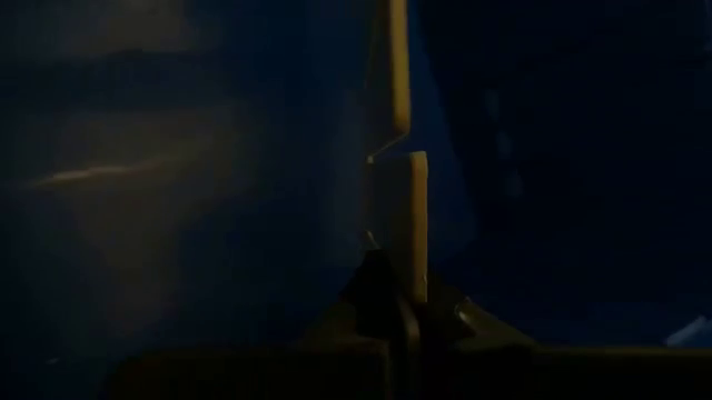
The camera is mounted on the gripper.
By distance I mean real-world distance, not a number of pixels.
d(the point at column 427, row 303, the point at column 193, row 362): 0.047m.
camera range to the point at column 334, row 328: 0.060m.
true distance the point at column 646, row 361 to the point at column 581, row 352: 0.006m.
